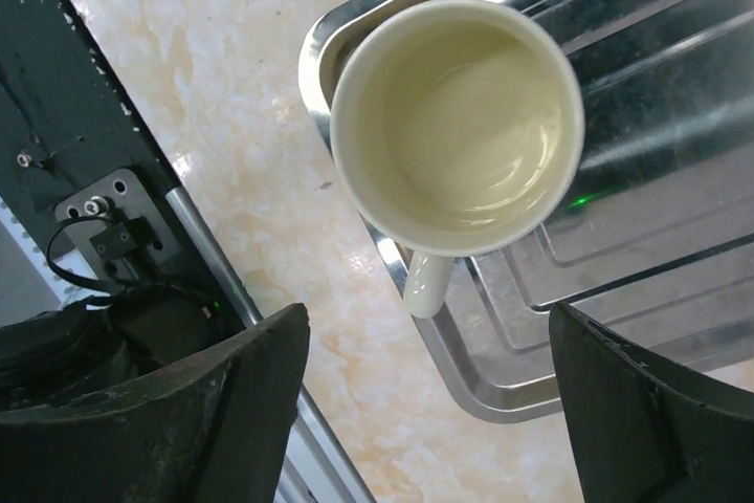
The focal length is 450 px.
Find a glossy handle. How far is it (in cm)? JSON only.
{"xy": [428, 277], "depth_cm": 19.5}
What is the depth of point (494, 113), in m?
0.233
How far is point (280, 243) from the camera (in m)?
0.280
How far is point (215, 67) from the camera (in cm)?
25.0
